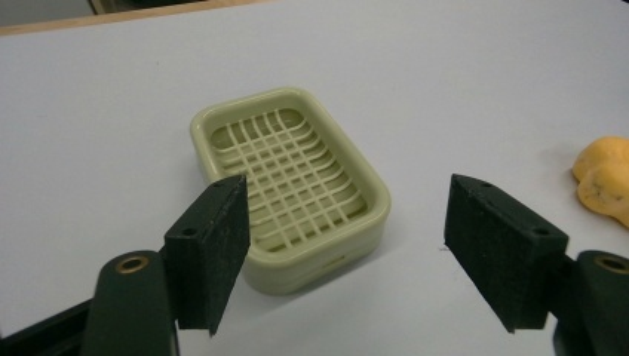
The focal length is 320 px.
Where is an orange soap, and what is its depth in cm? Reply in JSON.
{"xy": [604, 178], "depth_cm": 19.4}
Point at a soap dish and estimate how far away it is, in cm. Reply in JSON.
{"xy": [290, 184], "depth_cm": 19.3}
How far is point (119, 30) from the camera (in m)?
0.322
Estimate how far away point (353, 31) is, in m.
0.345
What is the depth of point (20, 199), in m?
0.195
